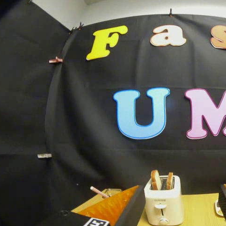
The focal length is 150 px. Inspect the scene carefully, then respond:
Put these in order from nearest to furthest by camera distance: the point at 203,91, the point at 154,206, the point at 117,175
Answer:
1. the point at 154,206
2. the point at 203,91
3. the point at 117,175

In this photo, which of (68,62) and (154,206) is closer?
(154,206)

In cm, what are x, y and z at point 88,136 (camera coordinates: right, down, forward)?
(-15.2, 14.7, 89.1)

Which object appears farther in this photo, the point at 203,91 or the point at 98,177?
the point at 98,177

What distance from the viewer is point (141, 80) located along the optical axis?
0.832 meters

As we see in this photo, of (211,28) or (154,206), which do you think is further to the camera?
(211,28)

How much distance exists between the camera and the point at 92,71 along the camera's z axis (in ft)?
3.162

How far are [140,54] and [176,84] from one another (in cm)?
31.8

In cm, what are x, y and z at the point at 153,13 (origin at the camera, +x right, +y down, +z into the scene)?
(18.5, -88.8, 94.1)

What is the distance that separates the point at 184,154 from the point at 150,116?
0.290 metres

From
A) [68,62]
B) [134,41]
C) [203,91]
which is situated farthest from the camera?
[68,62]

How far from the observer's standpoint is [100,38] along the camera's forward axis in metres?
1.019

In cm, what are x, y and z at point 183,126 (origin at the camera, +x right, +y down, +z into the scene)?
(34.9, 8.1, 70.7)

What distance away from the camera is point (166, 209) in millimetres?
358

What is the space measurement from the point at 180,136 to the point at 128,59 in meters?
0.604

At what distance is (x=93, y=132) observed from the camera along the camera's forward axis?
2.889ft

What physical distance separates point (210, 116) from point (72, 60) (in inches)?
39.80

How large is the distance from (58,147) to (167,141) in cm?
71.0

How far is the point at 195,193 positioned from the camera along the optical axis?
0.622 m

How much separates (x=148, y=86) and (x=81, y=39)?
74.3cm

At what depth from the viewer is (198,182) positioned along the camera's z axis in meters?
0.628

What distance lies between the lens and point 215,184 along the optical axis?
1.931 feet

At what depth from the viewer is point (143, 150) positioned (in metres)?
0.765
